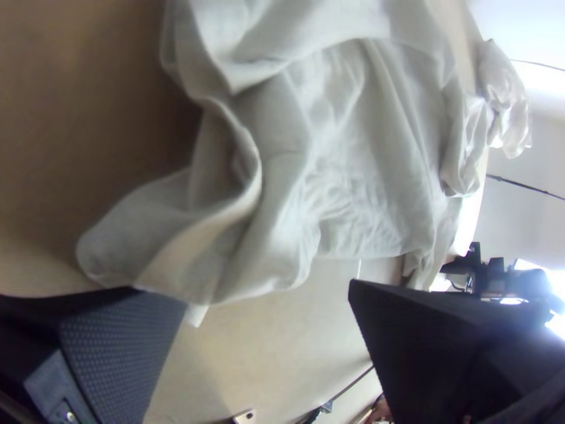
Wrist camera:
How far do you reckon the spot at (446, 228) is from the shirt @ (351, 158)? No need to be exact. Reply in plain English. The distance from the spot at (446, 228) to the shirt @ (351, 158) is 284 millimeters.
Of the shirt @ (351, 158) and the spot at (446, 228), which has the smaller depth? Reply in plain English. Between the shirt @ (351, 158) and the spot at (446, 228), the lens is nearest to the shirt @ (351, 158).
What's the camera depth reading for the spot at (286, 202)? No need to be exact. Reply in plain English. The image puts the spot at (286, 202) at a depth of 78 millimeters.
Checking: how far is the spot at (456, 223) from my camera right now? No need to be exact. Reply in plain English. The estimated depth of the spot at (456, 223) from the camera is 388 millimeters.
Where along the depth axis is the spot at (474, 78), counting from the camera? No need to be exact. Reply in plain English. The distance from the camera to the spot at (474, 78) is 449 millimeters.
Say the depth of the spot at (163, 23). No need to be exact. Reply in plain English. The depth at the spot at (163, 23) is 92 millimeters.
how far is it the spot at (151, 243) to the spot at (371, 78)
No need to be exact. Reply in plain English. The spot at (371, 78) lies at a distance from the spot at (151, 243) of about 178 millimeters.
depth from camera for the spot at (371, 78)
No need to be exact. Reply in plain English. The depth at the spot at (371, 78) is 171 millimeters.
